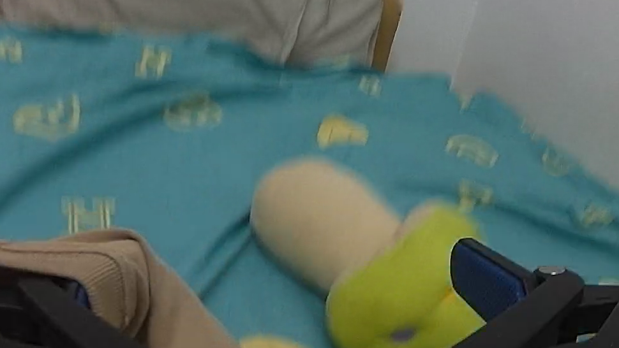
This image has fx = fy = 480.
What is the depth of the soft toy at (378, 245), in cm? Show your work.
Real size ≈ 9.2 cm
Edge pixels: (319, 289), (439, 202)
Apparent size = √((439 − 319)² + (289 − 202)²) = 148 px
Depth = focal length × real size ÷ apparent size = 480 × 9.2 ÷ 148 = 29.8 cm
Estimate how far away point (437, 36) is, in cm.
108.4
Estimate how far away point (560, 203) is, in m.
0.53
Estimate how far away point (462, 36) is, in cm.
109.9
